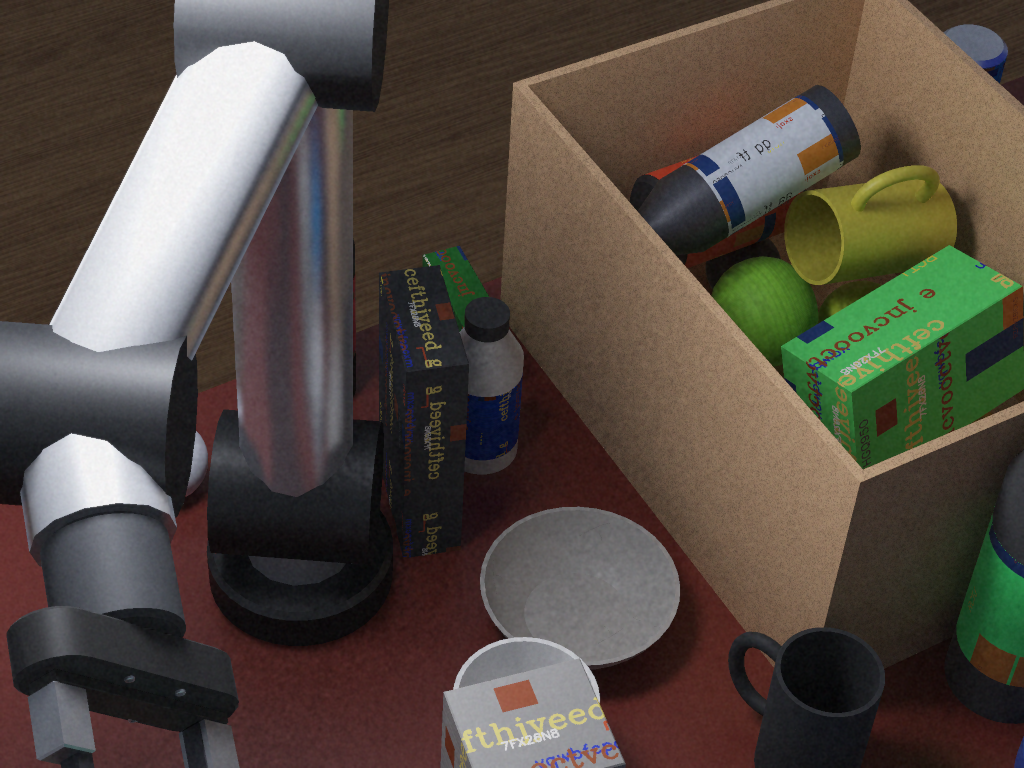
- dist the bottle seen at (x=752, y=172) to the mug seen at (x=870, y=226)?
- Around 9 cm.
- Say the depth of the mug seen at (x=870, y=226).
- Around 148 cm.
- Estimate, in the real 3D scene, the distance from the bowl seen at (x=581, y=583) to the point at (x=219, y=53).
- Around 50 cm.
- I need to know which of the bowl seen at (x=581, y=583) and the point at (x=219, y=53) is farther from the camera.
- The bowl seen at (x=581, y=583).
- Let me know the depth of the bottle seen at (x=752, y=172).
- Around 145 cm.
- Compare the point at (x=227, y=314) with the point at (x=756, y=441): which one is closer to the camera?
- The point at (x=756, y=441).
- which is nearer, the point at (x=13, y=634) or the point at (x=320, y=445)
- The point at (x=13, y=634).
